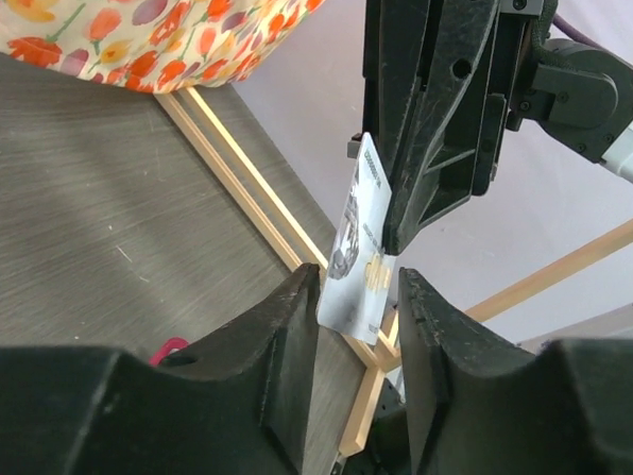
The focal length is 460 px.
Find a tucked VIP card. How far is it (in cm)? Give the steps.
Pixel: (360, 267)
Edge pixels: (344, 333), (384, 171)
Apparent size = √((384 - 344)² + (333 - 171)²) = 167 px
Actual size ≈ 5.4 cm
Distance from the camera = focal length · actual size / apparent size = 460 · 5.4 / 167 = 14.9 cm
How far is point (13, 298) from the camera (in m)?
0.282
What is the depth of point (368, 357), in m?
0.563
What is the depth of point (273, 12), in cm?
51.1
